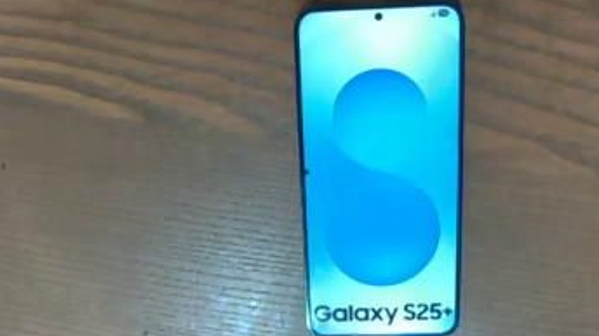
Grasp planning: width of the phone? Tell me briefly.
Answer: Maybe 76 mm.
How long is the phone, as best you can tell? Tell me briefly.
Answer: 157 mm.
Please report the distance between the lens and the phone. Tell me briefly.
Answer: Roughly 255 mm.
